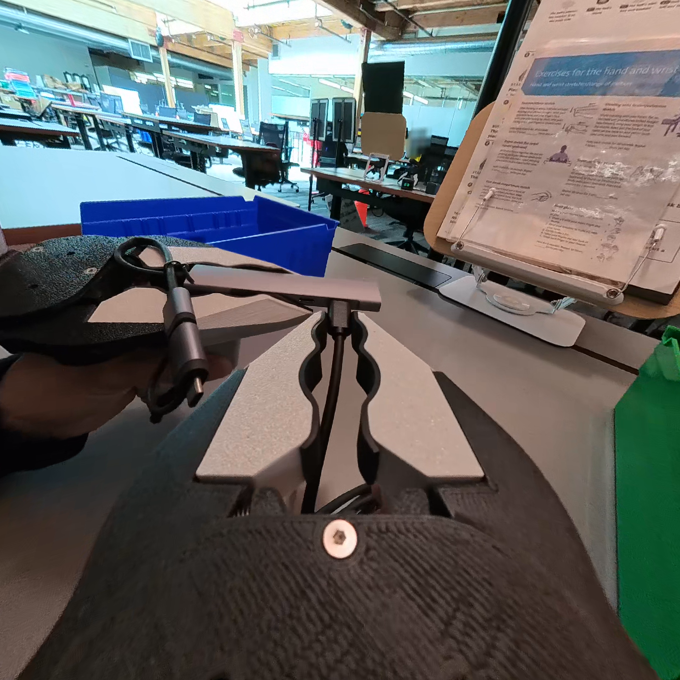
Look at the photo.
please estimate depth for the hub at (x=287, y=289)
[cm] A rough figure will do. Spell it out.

Sixteen centimetres.

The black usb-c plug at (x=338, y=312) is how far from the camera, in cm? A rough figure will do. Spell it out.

Fifteen centimetres.

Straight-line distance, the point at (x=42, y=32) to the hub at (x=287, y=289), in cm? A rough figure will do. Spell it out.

Seven hundred seventy-three centimetres.

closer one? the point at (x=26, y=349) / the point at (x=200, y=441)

The point at (x=200, y=441).

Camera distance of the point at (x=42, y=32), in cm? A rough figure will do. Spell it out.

Four hundred thirty-six centimetres.

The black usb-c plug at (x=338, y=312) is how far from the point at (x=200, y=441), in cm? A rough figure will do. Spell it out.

Nine centimetres.

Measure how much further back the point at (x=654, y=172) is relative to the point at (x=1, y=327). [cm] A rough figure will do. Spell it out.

Twenty-two centimetres.

